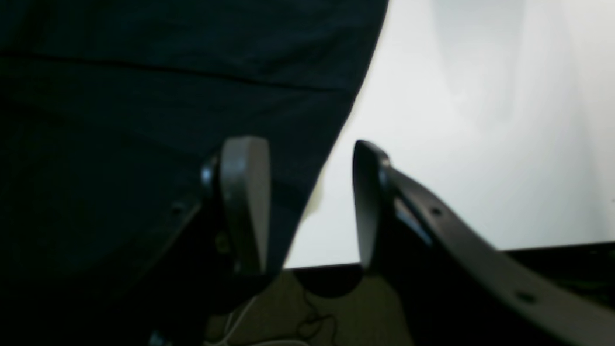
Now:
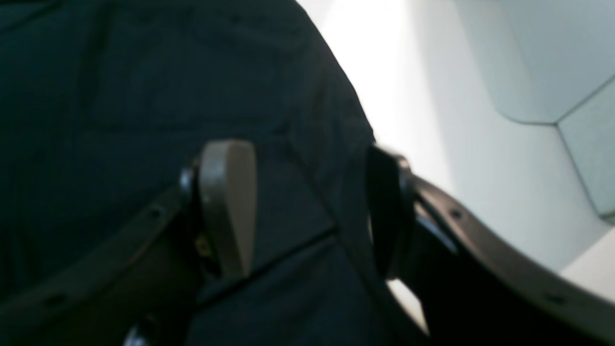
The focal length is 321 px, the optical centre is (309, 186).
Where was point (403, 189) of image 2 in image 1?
on the gripper
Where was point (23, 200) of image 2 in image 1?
out of view
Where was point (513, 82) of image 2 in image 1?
out of view
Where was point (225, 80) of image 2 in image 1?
out of view
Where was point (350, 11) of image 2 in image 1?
out of view
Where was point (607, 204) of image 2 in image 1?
out of view
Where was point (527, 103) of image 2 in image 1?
out of view
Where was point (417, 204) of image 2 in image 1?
on the gripper
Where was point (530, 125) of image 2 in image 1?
out of view
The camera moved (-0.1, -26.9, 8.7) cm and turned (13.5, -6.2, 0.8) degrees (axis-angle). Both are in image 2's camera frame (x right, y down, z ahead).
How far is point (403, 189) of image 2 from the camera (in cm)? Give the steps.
In image 1: it moves with the camera, so can't triangulate
Estimated depth ≈ 8.8 cm
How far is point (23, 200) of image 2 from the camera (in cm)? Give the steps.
In image 1: out of view, so can't triangulate
Estimated depth ≈ 21.6 cm
